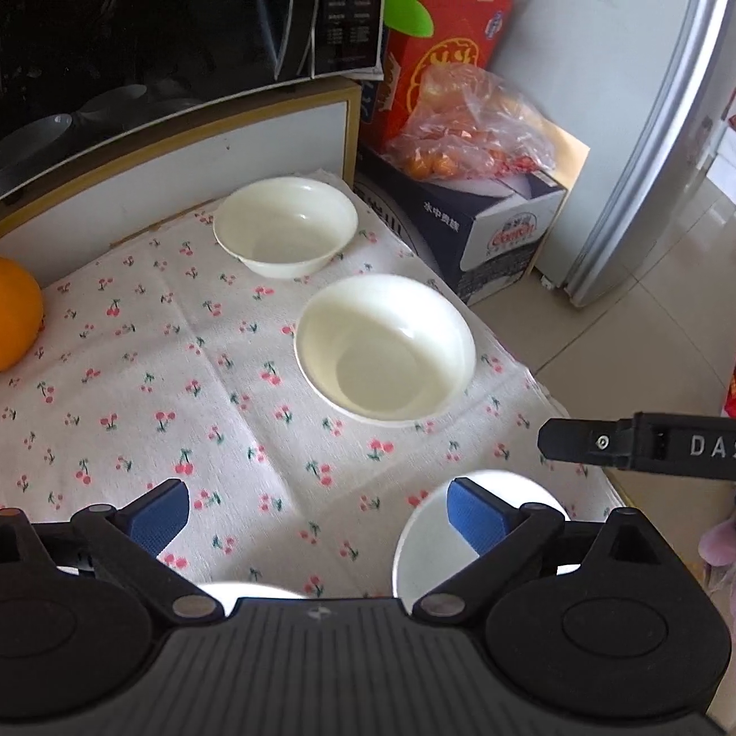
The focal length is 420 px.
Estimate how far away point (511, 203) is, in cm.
53.1
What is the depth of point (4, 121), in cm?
18.7
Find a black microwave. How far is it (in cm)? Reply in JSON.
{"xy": [38, 102], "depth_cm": 19.5}
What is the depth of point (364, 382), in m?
0.292
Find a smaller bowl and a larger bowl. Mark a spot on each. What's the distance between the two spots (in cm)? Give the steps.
Smaller bowl: pixel (285, 227), depth ≈ 36.0 cm
Larger bowl: pixel (384, 349), depth ≈ 30.6 cm
Difference in the image plane ≈ 13.9 cm
Depth difference = 36.0 − 30.6 = 5.4 cm
Distance = √(difference in the image plane² + depth difference²) = √(13.9² + 5.4²) = 14.9 cm
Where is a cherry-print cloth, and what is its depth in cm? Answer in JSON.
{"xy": [185, 397], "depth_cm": 28.5}
